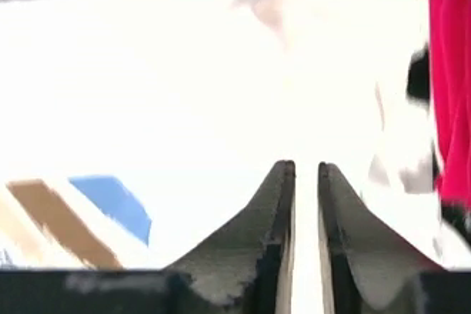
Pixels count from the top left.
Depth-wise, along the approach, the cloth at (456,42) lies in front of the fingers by 6.3 cm.
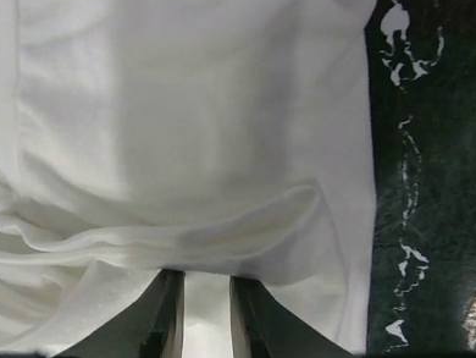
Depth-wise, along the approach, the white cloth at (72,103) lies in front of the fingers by 1.5 cm.
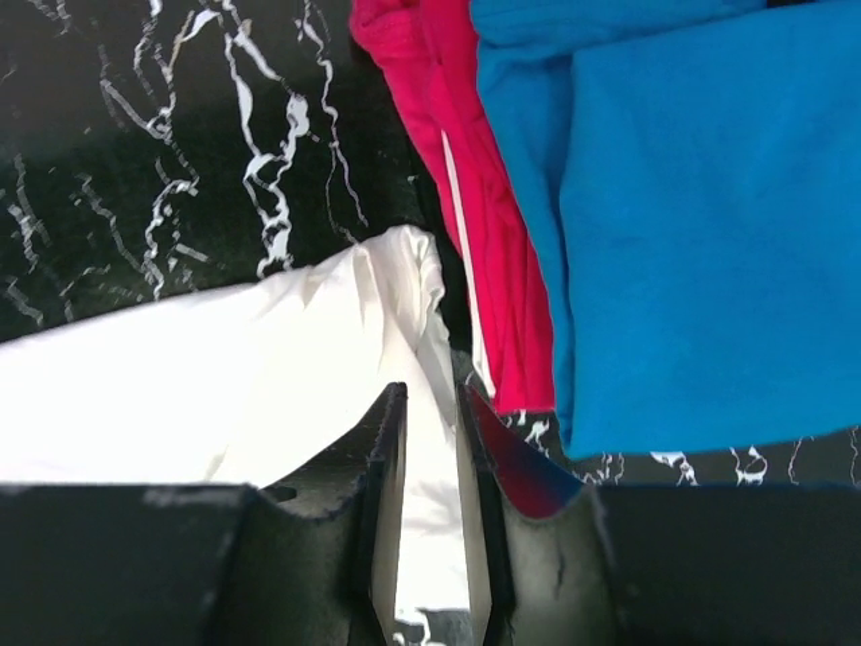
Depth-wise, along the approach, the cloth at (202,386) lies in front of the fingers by 9.0 cm.
